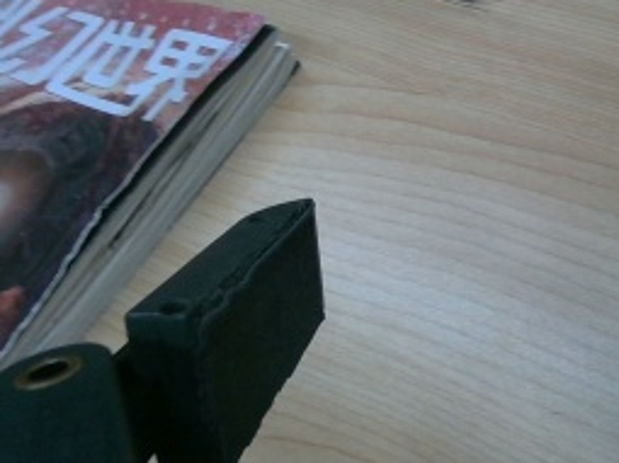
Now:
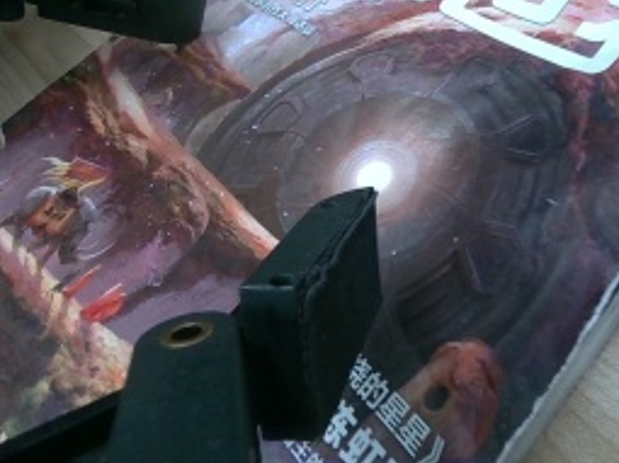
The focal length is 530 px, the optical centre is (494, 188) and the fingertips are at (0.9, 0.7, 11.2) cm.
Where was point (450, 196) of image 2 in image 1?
[28, 209]
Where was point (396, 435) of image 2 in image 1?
out of view
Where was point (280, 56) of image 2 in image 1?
out of view
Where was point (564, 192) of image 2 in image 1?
[84, 189]
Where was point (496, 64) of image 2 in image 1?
[75, 119]
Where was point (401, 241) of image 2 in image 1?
out of view
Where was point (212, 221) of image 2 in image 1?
out of view
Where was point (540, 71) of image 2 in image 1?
[99, 119]
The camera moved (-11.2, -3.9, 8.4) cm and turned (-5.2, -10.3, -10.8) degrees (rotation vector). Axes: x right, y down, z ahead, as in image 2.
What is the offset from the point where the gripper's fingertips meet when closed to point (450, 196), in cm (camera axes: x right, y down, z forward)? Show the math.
Match in image 1: (28, 209)
Lens distortion: small
With the camera's turn undone = (28, 209) rotated by (5.2, 10.3, 10.8) degrees = (180, 92)
Disparity in x = 180 − 450 = -270 px
Pixels from centre = 180 − 494 = -314 px
Depth = (focal length × move right − pixels from centre × move ahead) ÷ disparity = (530 × (-11.2) − (-314) × 8.4) ÷ (-270) = (-5936 − (-2637.6)) ÷ (-270) = -3298.4 ÷ (-270) = 12.2 cm
Right of the camera = (x − centre x) × depth ÷ focal length = (450 − 494) × 12.2 ÷ 530 = -1.0 cm
Down from the camera = (y − centre y) × depth ÷ focal length = (196 − 188) × 12.2 ÷ 530 = 0.2 cm
Offset = (right, down, depth) − fingertips = (-1.0, 0.2, 12.2) − (0.9, 0.7, 11.2) = (-1.9, -0.5, 1.0) cm
Is that point where the fingertips would close? maybe
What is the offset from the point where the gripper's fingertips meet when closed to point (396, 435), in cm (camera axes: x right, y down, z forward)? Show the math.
Match in image 1: out of view, so can't triangulate
Depth ≈ 9.5 cm
Right of the camera = (x − centre x) × depth ÷ focal length = (396 − 494) × 9.5 ÷ 530 = -1.8 cm
Down from the camera = (y − centre y) × depth ÷ focal length = (435 − 188) × 9.5 ÷ 530 = 4.4 cm
Offset = (right, down, depth) − fingertips = (-1.8, 4.4, 9.5) − (0.9, 0.7, 11.2) = (-2.7, 3.7, -1.7) cm
Is that point where the fingertips would close? no
